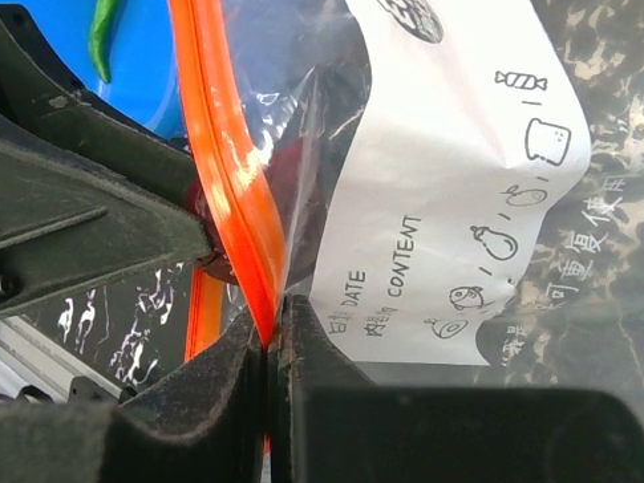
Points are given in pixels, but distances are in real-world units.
Measured point to point, the spot at pixel <624, 332> and the spot at pixel <182, 203> are 233 millimeters apart.
As the crow flies, the spot at pixel <572, 214> to the spot at pixel <486, 364> is 95 millimeters.
The spot at pixel <563, 17> has a depth from the camera of 321 millimeters.
Relative to the camera, the spot at pixel <263, 360> sits at a depth of 122 millimeters.
The Euclidean distance from the spot at pixel <563, 17> to the spot at pixel <263, 360> measures 289 millimeters.
